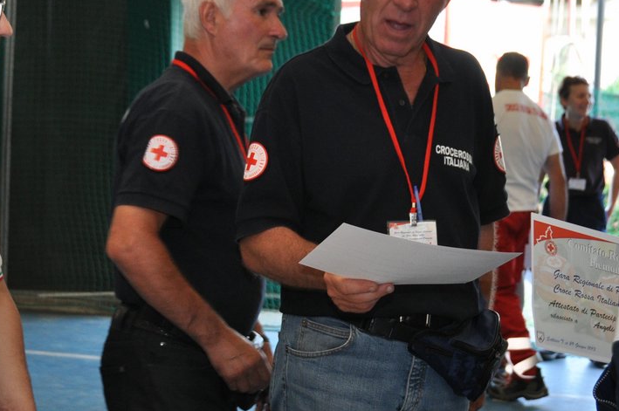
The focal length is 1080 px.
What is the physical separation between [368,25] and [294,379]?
0.69 m

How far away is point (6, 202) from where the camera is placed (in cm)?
860

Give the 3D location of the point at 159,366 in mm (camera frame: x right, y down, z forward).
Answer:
(-328, 351, 2333)

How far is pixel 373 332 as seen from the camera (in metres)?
1.96

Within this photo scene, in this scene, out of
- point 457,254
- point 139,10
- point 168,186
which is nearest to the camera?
point 457,254

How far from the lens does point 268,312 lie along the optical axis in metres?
8.53

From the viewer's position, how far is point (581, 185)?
7.49m

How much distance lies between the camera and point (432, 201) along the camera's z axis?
2.08m

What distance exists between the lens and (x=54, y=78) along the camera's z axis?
340 inches

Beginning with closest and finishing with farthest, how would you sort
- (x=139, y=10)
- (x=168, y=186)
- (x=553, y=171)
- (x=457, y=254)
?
1. (x=457, y=254)
2. (x=168, y=186)
3. (x=553, y=171)
4. (x=139, y=10)

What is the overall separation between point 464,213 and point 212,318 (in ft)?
1.92

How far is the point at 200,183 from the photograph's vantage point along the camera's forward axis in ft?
7.86

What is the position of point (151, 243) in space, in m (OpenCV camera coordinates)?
(-0.33, 0.08, 2.27)

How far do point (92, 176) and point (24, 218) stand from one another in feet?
2.23

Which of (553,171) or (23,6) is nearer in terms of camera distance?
(553,171)

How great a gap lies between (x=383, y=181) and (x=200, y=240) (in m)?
0.57

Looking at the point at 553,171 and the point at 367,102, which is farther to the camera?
the point at 553,171

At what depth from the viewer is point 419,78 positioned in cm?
216

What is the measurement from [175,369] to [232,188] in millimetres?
421

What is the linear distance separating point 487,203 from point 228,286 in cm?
60

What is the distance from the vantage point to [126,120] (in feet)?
7.98

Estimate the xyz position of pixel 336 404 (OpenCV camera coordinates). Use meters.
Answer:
(0.05, 0.36, 1.95)

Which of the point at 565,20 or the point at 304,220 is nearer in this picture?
the point at 304,220
